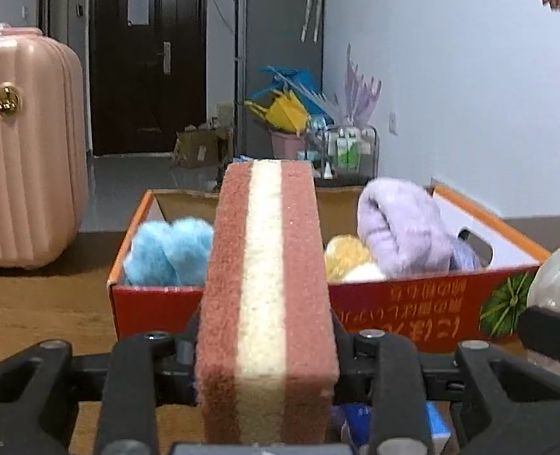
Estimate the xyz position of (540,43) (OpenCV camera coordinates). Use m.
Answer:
(0.617, -0.421, 0.936)

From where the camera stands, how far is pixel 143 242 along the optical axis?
0.286 metres

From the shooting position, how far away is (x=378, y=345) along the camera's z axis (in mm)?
106

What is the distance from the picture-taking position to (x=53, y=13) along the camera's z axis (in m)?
3.309

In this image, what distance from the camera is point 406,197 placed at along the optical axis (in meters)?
0.366

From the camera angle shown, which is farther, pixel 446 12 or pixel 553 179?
pixel 446 12

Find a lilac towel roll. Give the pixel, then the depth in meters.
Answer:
[402,228], 0.343 meters

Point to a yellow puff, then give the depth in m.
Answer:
[348, 256], 0.378 m

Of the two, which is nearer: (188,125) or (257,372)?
(257,372)

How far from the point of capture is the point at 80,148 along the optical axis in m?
0.488

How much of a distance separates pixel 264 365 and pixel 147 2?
4.784 meters

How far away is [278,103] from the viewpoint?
8.530ft

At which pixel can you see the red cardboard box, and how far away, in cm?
(402,304), 31.1 cm

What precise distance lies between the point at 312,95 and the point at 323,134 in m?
0.421

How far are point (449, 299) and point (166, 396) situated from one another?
26.1cm

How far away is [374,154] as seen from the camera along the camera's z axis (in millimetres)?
2057

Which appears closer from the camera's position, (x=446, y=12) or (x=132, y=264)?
(x=132, y=264)

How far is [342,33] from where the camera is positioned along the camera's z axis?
2471 millimetres

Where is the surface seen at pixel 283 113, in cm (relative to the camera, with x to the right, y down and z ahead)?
(2.3, -63.0, 259.4)

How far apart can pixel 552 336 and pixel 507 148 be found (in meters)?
1.112
